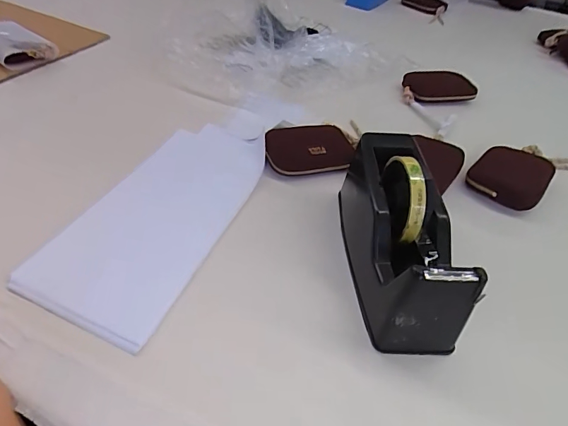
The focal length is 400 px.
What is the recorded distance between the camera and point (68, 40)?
749 millimetres

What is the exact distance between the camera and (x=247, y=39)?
75.1cm

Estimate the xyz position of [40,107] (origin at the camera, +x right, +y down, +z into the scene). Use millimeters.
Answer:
(-395, -172, 612)

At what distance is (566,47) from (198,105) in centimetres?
80.6

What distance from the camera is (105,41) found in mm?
703

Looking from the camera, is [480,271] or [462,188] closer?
[480,271]

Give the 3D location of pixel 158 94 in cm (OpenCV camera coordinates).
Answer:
(-20.7, -19.6, 63.3)

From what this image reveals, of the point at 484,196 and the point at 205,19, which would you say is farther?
the point at 205,19

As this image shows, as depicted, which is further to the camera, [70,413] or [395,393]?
[395,393]

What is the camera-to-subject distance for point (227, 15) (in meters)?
0.768

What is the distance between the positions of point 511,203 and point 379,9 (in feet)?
2.516

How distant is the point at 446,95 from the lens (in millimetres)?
663

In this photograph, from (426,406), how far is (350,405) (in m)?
0.060

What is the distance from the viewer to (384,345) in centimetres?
33.8

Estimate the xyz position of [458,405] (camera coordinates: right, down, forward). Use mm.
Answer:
(134, 149, 322)

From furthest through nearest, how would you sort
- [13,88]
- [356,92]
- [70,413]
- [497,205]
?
[356,92] > [13,88] > [497,205] > [70,413]

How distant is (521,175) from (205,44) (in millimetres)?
570

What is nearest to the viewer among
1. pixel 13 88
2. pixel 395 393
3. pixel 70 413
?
pixel 70 413

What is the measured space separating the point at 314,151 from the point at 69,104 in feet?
1.406

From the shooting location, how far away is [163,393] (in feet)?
0.968

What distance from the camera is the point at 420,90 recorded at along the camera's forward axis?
666 millimetres

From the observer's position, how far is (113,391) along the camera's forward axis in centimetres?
29.3

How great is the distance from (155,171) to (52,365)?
0.248 metres
